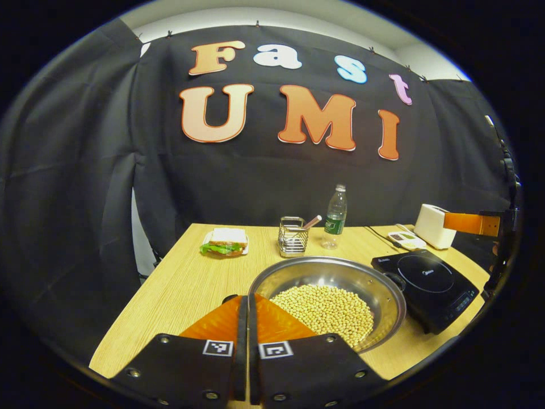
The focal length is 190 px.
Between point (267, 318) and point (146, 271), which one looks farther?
point (146, 271)

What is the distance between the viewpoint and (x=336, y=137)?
741 millimetres

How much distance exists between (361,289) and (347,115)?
799 millimetres

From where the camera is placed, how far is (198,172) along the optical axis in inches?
29.34

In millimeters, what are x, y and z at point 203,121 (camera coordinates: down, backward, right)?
(-407, -664, -282)

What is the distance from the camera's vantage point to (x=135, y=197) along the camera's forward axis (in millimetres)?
626

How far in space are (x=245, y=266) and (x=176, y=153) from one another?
62.6 cm

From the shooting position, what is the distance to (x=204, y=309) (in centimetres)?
27.0

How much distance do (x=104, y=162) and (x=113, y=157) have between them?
0.053m

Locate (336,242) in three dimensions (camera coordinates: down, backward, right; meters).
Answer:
(0.144, -0.576, 0.221)

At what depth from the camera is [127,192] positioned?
0.565 m

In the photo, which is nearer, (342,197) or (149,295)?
(149,295)

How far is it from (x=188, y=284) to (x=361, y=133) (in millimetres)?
937

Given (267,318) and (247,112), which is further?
(247,112)

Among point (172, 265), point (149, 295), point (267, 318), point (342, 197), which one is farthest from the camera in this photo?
point (342, 197)

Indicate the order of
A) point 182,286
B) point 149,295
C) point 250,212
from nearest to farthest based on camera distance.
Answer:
point 149,295 → point 182,286 → point 250,212

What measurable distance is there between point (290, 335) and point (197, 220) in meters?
0.829

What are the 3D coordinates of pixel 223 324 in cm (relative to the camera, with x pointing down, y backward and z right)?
(8.8, -8.9, -2.8)

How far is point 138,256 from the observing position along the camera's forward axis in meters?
0.649

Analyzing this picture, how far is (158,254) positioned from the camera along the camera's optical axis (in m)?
0.757

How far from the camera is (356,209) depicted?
85.7cm

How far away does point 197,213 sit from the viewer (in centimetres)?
81.0

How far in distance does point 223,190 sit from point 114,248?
560 mm
